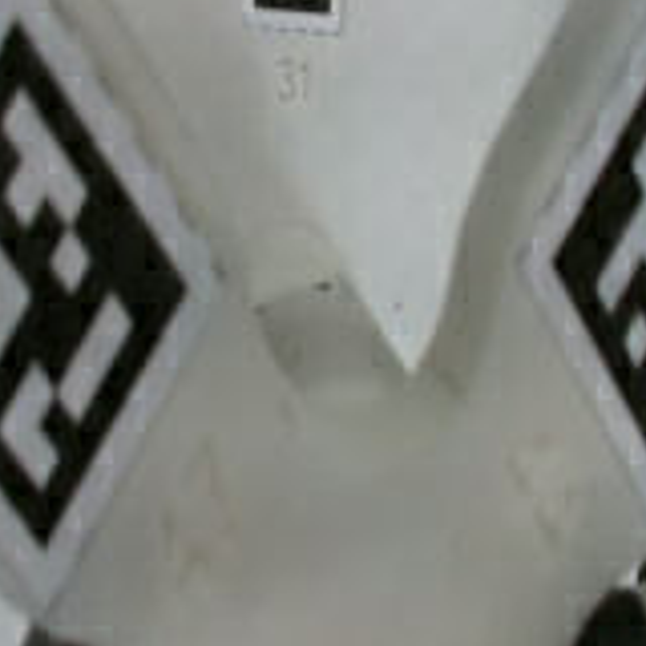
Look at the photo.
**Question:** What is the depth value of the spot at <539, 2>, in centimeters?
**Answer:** ~14.4 centimeters

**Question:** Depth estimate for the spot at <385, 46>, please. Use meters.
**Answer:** ~0.166 meters

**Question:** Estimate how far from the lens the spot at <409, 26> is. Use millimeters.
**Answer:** ~171 millimeters

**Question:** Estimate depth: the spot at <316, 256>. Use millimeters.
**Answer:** ~141 millimeters

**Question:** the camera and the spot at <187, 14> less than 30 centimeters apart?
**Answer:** Yes

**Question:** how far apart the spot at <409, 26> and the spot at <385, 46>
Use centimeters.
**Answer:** ~0.9 centimeters

